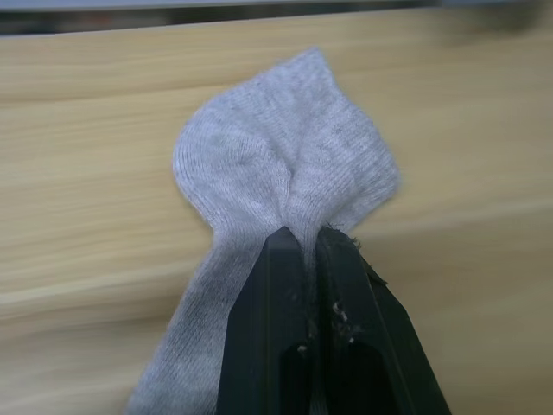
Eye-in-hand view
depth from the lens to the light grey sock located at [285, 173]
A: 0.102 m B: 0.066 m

A

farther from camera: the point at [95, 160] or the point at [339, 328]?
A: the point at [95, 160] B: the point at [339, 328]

A

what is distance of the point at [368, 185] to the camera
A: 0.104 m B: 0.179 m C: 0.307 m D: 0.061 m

A

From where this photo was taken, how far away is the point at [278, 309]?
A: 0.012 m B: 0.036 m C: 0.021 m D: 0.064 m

D

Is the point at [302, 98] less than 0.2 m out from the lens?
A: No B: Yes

B

